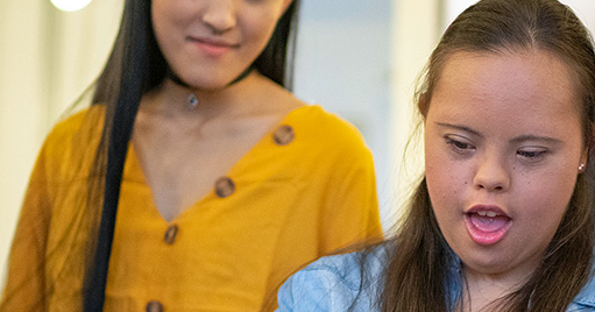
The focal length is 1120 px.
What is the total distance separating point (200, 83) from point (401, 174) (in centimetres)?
34

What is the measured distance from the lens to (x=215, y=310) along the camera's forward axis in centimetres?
164

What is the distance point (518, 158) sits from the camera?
132 cm

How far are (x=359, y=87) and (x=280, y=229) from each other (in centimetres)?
433

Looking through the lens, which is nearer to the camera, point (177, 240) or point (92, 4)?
point (177, 240)

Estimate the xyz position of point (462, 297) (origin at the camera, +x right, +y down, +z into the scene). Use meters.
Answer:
(0.21, 0.18, 1.40)

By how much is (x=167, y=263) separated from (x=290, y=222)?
192mm

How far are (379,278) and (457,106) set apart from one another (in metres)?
0.25

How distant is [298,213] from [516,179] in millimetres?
464

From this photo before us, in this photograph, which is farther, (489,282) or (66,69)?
(66,69)

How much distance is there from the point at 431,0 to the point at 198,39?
172 inches

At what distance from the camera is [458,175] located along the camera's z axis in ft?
4.34

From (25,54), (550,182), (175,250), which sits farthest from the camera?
(25,54)

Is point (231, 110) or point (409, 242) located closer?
point (409, 242)

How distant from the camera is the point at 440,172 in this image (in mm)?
1341

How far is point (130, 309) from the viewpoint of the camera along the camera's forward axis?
1.69 meters

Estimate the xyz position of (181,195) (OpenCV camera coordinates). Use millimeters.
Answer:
(-176, 60, 1742)

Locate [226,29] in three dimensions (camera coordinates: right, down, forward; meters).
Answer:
(-0.10, -0.19, 1.72)

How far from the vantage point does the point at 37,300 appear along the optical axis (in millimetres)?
1818

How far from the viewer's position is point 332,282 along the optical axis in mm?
1435

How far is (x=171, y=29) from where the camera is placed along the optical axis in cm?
176

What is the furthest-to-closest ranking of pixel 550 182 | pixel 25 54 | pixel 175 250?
pixel 25 54 → pixel 175 250 → pixel 550 182

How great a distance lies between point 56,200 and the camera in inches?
71.3
